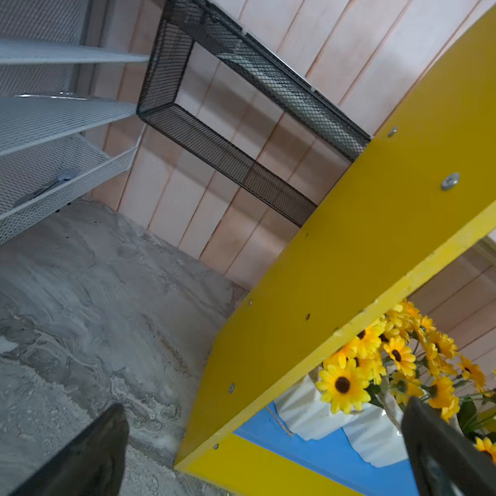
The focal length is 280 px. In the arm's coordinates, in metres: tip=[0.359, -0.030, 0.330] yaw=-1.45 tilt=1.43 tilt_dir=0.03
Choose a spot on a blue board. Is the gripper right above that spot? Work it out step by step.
Blue board: at (328, 455)
Where the gripper would land: below the image
Error right in the image ≈ 0.190 m
Error up in the image ≈ 0.076 m
Image right, in the arm's axes = (cos(yaw), sin(yaw)) = (cos(-1.45), sin(-1.45)) = (0.121, -0.993)
Image up, in the arm's axes = (-sin(yaw), cos(yaw)) = (0.993, 0.121)
Move = error right × image right + error up × image up = 0.190 × (0.121, -0.993) + 0.076 × (0.993, 0.121) = (0.098, -0.179) m
Goal = tip + move = (0.359, -0.030) + (0.098, -0.179) = (0.457, -0.209) m
Length of the move = √(0.098² + (-0.179)²) = 0.204 m
Lined up (within 0.02 m)? 0.204 ≥ 0.02, so no
